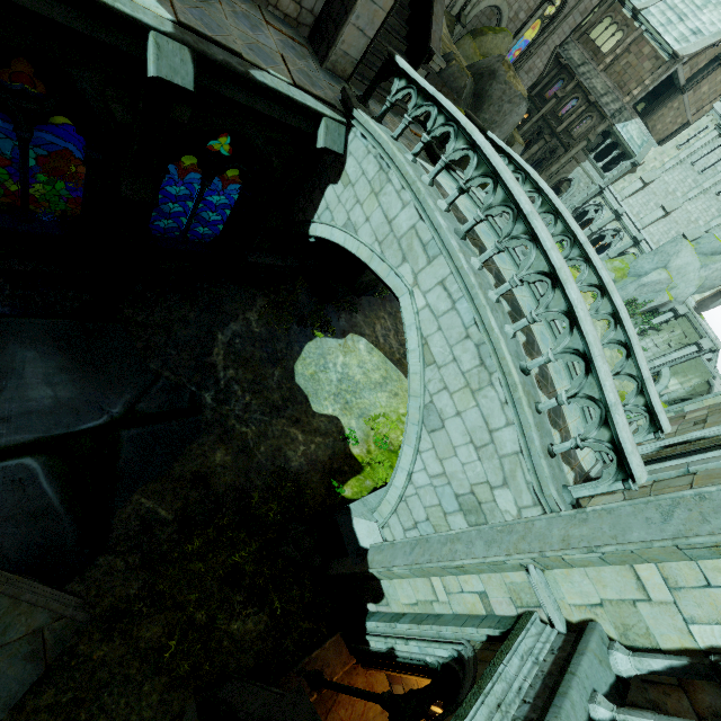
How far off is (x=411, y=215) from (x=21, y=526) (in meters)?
9.40

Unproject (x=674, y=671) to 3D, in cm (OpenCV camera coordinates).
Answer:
(371, 369, 427)

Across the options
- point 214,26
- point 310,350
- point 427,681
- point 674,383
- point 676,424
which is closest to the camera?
point 214,26

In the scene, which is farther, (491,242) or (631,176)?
(631,176)

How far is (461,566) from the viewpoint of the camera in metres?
6.31

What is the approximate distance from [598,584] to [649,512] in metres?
1.44

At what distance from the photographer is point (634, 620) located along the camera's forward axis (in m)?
4.77

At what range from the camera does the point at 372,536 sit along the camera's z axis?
8.25 metres

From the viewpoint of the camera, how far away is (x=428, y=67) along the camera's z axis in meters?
9.62

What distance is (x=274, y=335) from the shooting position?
11617mm

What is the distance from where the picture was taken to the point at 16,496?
269 inches

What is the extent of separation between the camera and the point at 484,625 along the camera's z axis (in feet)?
19.8

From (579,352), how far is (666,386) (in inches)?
1505

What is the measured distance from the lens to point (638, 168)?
34.1 m

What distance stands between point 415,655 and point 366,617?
177 cm

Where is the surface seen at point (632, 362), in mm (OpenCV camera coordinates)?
(5619, 35, 7445)

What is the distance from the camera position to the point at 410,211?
707 centimetres

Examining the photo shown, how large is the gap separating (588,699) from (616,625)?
3.95 feet

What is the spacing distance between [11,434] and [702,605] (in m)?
11.5

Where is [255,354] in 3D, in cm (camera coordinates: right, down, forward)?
(-320, -19, 1097)

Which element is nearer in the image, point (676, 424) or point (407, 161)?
point (407, 161)

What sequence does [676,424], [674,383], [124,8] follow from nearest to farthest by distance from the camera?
[124,8], [676,424], [674,383]

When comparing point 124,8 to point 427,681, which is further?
point 427,681
